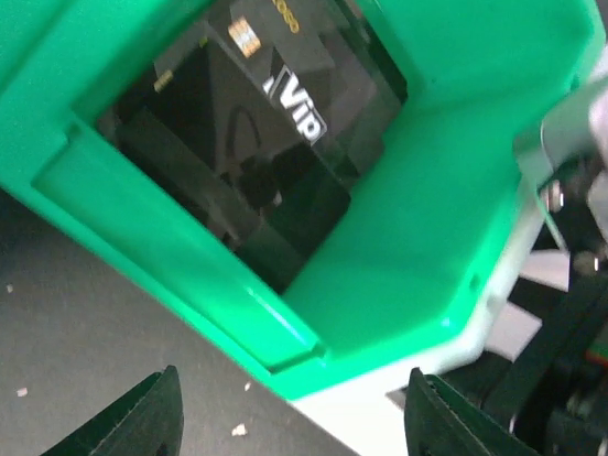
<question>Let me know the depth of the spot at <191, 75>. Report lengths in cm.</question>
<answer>15 cm.</answer>
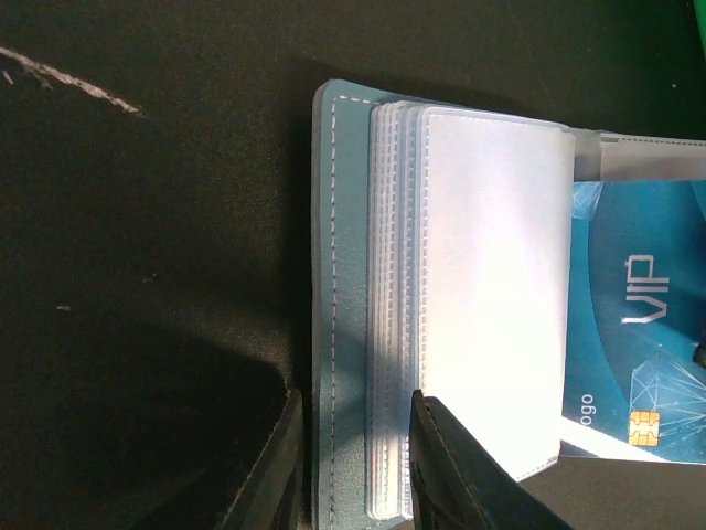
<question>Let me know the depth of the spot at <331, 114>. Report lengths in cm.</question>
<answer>9 cm.</answer>
